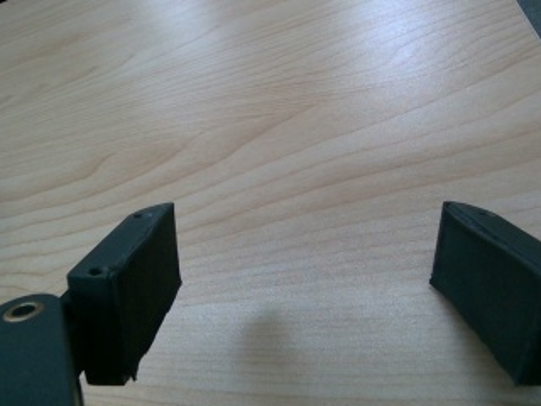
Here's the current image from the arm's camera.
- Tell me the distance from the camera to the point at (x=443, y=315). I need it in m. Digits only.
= 0.10
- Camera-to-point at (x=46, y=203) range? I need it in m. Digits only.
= 0.19
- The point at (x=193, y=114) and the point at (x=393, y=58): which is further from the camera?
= point at (x=193, y=114)
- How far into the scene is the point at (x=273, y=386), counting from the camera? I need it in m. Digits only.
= 0.10
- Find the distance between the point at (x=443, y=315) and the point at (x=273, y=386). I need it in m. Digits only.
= 0.05
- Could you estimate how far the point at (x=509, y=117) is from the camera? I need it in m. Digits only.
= 0.12
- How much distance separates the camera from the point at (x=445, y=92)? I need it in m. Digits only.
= 0.14
